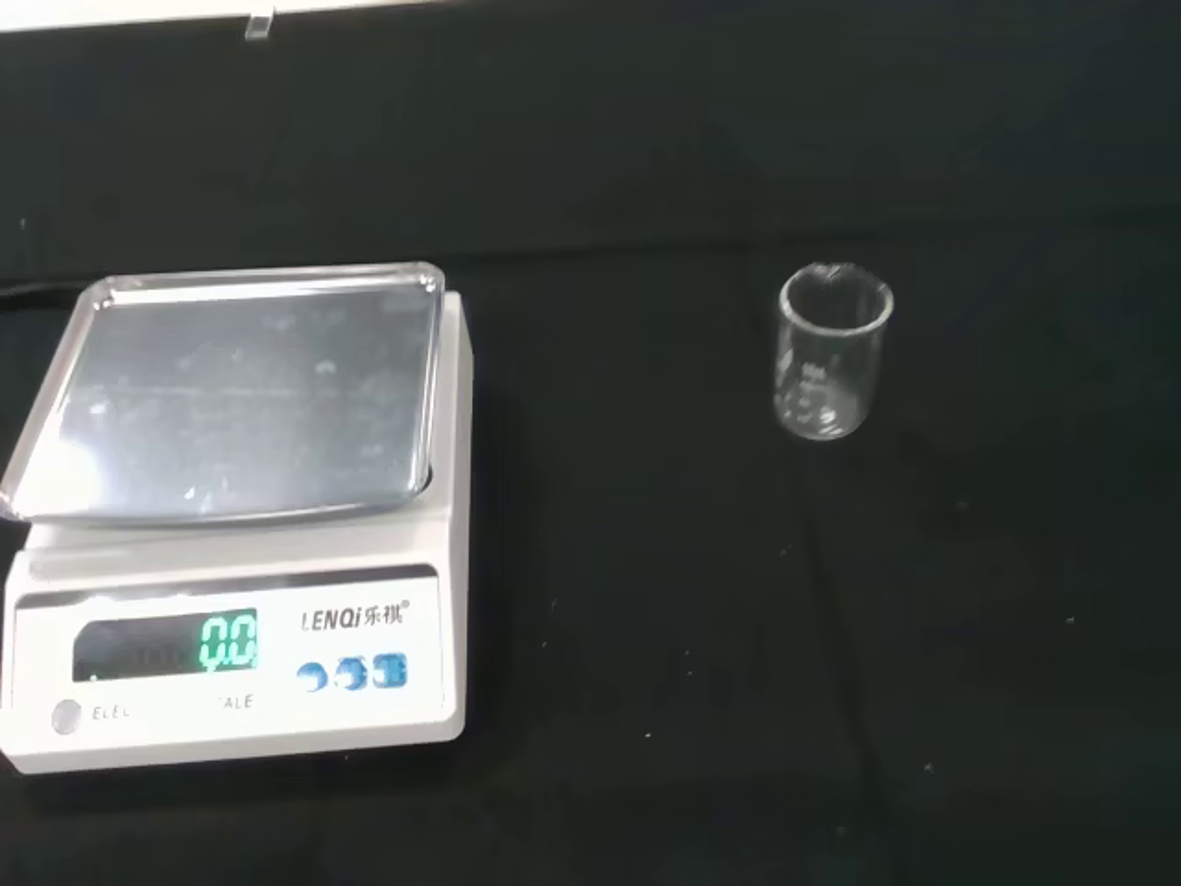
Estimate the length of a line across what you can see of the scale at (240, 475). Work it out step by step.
True size ≈ 19.0 cm
Edge pixels: (15, 518), (467, 518)
Size in the image = 467 − 15 = 452 px
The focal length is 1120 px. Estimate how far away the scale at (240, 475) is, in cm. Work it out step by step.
Distance = focal length × true size ÷ size in the image = 1120 × 19.0 ÷ 452 = 47.1 cm
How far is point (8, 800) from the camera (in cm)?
47.4
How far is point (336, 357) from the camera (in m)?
0.54
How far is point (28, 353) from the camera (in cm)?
66.2
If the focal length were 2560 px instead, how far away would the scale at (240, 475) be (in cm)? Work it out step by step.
Distance = focal length × true size ÷ size in the image = 2560 × 19.0 ÷ 452 = 107.6 cm
